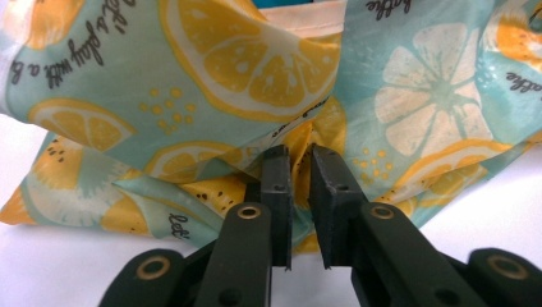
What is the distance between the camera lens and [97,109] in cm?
7.2

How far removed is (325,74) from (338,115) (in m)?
0.031

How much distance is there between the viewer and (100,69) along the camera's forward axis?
6.6 cm

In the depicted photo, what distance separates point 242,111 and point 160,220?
0.173 ft

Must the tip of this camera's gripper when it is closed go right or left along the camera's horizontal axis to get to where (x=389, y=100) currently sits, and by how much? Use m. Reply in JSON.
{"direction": "right", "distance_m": 0.044}

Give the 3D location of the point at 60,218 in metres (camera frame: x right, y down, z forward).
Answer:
(-0.084, 0.026, 0.109)

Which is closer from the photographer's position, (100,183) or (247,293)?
(247,293)

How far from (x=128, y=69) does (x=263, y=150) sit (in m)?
0.047

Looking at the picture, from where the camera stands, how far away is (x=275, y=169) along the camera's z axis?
3.36 inches

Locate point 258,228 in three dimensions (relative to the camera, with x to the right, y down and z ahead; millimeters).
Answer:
(-3, 17, 64)

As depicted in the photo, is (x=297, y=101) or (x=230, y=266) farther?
(x=297, y=101)

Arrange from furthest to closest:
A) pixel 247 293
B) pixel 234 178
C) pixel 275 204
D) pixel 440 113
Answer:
pixel 440 113
pixel 234 178
pixel 275 204
pixel 247 293

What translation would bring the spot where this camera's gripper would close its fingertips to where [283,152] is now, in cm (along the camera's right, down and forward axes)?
(-0.6, -0.8, -2.0)

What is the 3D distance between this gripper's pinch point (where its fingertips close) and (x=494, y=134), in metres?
0.087

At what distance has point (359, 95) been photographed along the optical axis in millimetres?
123

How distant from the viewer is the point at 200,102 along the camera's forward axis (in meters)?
0.089

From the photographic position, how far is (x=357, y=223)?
0.072 m

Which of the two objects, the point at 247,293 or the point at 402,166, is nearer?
the point at 247,293

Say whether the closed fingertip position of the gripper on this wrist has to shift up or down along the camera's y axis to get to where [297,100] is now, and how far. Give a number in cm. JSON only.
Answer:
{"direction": "up", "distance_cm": 2.6}

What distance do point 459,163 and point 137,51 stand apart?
0.400ft

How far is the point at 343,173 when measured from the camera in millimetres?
85

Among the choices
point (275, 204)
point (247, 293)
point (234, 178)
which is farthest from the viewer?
point (234, 178)

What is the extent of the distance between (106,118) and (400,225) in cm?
7.9

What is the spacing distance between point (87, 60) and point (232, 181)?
0.055 m

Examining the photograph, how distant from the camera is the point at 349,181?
8.1cm

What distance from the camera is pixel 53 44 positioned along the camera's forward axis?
0.065 meters

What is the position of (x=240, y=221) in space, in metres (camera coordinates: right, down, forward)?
(-0.007, 0.016, 0.066)
